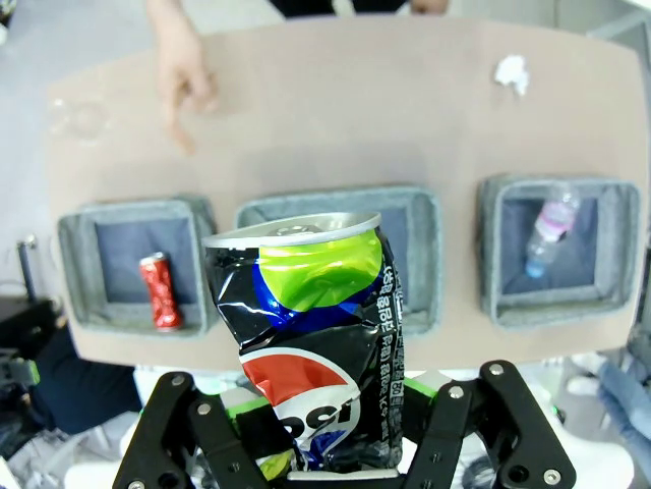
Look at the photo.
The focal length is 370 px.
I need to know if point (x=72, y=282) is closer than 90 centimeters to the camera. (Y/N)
Y
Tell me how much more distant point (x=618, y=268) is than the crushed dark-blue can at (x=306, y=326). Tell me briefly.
43.0 centimeters farther.
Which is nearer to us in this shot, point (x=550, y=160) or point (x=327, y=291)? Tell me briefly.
Point (x=327, y=291) is closer to the camera.
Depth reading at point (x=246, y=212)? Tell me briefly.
The depth is 51.9 centimeters.
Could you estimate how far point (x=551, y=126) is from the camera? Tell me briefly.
Looks like 51.6 centimeters.
